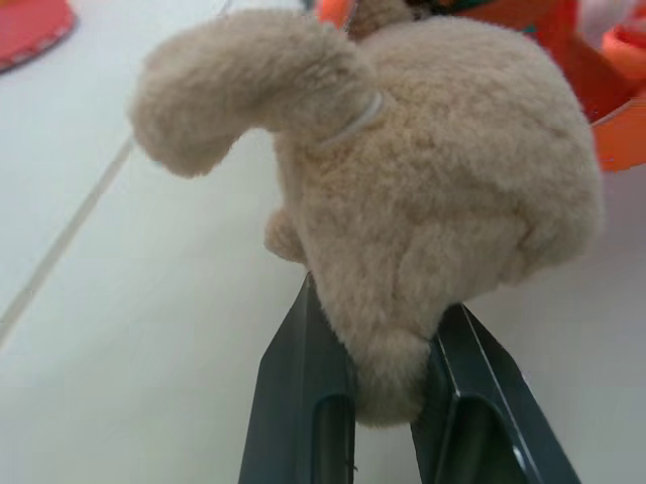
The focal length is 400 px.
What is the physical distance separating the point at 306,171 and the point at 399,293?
25mm

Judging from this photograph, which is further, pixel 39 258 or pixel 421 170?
pixel 39 258

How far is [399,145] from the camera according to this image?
0.208 ft

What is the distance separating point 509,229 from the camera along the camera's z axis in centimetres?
6.7

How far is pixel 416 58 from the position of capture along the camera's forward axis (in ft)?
0.239

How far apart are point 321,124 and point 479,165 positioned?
26mm

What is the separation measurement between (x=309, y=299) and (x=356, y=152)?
2.6 cm

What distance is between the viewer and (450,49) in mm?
73

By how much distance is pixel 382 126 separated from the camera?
65 mm

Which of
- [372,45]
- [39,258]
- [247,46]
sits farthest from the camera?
[39,258]

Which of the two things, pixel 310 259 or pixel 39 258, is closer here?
pixel 310 259

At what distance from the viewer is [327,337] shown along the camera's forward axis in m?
0.062

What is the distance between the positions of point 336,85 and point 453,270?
0.114 feet

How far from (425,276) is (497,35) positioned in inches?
1.95

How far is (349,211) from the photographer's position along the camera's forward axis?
0.211ft

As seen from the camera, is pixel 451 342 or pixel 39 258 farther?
pixel 39 258

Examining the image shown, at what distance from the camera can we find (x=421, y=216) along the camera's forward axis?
0.211 ft

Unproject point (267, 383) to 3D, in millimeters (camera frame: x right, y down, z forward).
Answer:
(-8, 21, 60)

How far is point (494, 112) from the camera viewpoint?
65 millimetres

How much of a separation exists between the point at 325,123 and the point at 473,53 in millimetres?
32

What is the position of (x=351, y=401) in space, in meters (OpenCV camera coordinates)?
(0.004, 0.023, 0.056)

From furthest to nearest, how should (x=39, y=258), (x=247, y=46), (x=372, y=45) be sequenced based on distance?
(x=39, y=258)
(x=372, y=45)
(x=247, y=46)

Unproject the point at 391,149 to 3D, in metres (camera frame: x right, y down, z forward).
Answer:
(0.011, -0.015, 0.063)
